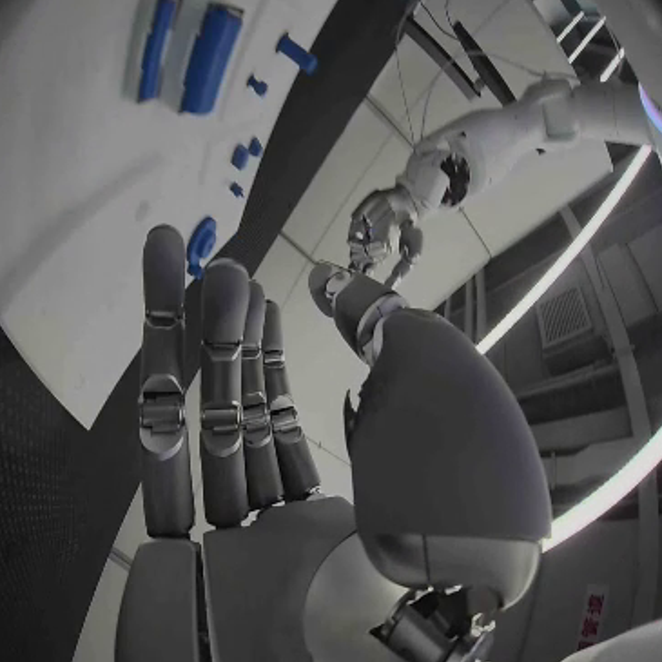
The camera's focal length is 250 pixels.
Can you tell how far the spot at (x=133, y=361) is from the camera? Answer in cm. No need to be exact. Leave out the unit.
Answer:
24
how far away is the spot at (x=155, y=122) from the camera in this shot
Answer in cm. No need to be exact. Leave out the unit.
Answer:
11
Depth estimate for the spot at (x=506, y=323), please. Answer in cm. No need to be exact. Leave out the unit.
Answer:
160
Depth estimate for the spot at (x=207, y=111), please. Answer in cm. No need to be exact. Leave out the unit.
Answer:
13
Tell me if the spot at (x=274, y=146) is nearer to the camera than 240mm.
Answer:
No.
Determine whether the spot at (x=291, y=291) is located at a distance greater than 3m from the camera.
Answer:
No.
